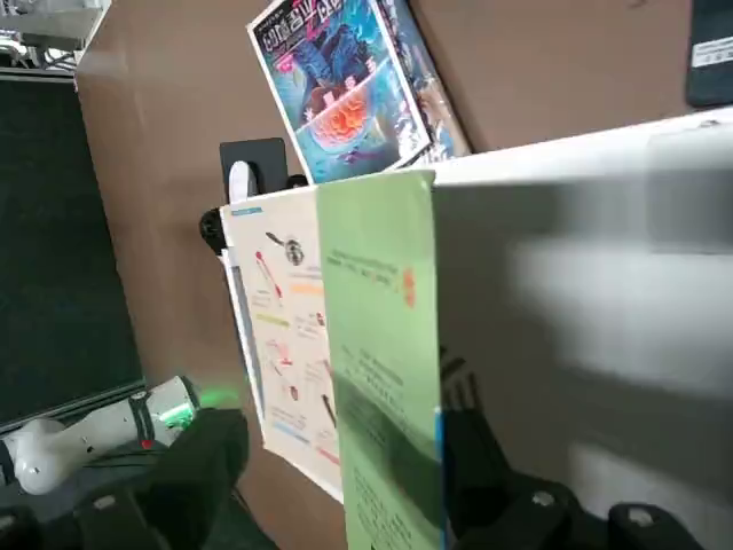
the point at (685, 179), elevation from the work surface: 4.7 inches
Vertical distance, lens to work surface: 11.3 inches
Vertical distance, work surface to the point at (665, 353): 4.6 inches
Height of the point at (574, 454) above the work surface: 4.6 inches
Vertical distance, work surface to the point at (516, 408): 4.6 inches
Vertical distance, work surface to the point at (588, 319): 4.6 inches
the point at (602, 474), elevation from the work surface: 4.6 inches
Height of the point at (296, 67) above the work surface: 1.5 inches
